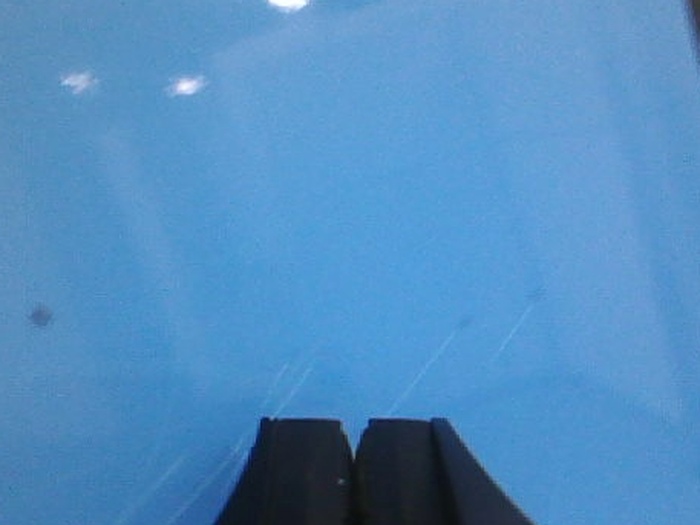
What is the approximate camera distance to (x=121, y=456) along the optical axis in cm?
14.0

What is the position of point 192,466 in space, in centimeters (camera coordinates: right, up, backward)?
(-3.0, -3.9, -14.5)

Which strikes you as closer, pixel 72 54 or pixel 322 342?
pixel 72 54

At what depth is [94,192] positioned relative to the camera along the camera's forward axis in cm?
13.9

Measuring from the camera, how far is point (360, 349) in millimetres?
166

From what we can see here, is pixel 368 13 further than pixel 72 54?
Yes

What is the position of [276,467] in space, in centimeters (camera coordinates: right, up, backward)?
(-0.9, -2.5, -9.3)

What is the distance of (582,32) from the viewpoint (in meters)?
0.20

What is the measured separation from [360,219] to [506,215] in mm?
43

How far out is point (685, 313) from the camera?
0.733 ft

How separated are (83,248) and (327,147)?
5.6cm

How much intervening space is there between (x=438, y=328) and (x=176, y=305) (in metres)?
0.06

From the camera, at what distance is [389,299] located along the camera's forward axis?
171mm

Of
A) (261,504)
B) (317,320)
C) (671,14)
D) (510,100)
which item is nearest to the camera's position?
(261,504)

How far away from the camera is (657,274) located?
218 mm

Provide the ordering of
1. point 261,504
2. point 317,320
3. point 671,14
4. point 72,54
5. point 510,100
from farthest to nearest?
point 671,14, point 510,100, point 317,320, point 72,54, point 261,504

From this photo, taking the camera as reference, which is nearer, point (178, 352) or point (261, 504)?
point (261, 504)

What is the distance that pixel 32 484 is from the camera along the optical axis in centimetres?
13.3

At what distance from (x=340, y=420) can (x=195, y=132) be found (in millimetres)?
67

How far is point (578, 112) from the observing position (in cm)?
20.4

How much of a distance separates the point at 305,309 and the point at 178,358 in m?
0.03

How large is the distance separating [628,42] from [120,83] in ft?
0.47

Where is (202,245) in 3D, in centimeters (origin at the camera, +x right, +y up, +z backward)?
(-2.9, 0.3, -14.8)
